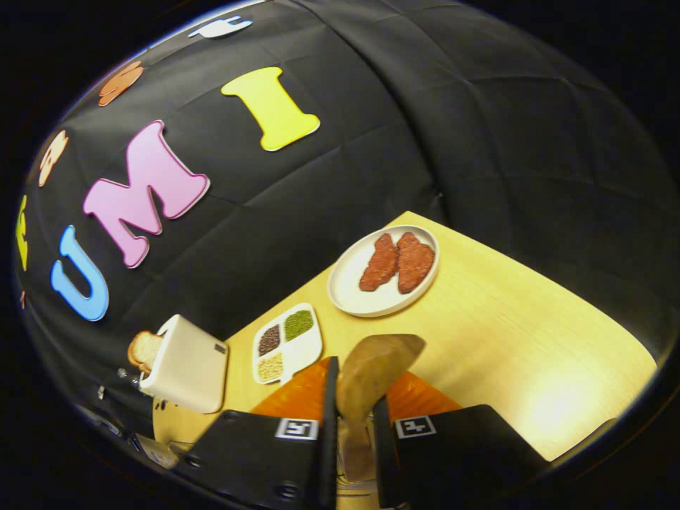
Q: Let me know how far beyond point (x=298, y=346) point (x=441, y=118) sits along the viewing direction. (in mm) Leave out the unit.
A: 162
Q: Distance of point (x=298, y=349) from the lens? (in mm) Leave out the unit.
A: 337
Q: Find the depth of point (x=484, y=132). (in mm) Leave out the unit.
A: 447
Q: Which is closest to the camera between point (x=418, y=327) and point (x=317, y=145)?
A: point (x=418, y=327)
